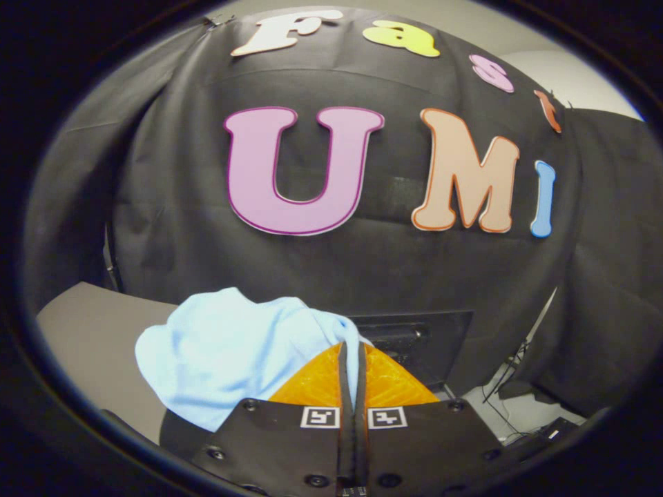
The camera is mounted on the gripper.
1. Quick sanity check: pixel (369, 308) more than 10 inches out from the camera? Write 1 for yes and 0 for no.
1
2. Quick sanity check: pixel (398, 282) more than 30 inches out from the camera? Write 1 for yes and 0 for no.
0
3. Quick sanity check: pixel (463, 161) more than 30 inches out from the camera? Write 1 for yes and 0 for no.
0
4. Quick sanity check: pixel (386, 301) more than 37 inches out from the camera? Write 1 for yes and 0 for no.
0
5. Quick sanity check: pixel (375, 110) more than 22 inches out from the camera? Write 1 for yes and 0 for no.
0
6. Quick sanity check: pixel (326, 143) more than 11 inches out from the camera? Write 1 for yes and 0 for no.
1
